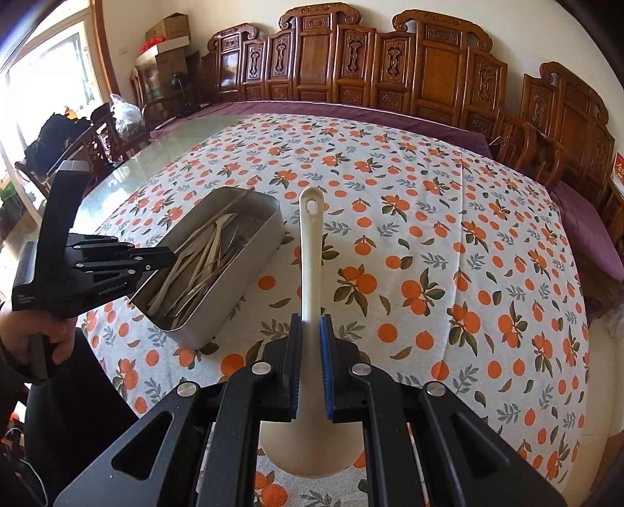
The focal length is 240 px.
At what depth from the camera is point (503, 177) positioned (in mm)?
418

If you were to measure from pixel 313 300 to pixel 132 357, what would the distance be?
10.24 inches

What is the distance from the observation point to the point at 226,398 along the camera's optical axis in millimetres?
61

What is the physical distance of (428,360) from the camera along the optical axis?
207mm

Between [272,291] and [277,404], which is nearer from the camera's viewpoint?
[277,404]

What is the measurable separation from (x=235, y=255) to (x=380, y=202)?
0.231 metres

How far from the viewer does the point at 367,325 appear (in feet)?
0.784

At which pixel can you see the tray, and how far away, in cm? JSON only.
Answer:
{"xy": [250, 250], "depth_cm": 25.3}

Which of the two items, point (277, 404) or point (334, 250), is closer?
point (277, 404)

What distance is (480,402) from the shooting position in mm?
168

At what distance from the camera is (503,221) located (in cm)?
32.4

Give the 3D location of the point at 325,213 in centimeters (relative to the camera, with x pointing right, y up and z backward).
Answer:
(2.2, 7.4, -35.0)

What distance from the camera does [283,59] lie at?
3.564ft

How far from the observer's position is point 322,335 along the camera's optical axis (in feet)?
0.336

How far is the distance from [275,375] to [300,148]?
52.0 centimetres

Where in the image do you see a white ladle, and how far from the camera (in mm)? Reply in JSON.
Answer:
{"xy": [311, 250], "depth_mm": 143}

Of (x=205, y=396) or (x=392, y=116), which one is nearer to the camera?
(x=205, y=396)

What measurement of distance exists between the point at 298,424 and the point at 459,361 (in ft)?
0.650

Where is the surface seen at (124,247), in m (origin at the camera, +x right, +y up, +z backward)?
(-0.192, 0.016, -0.193)
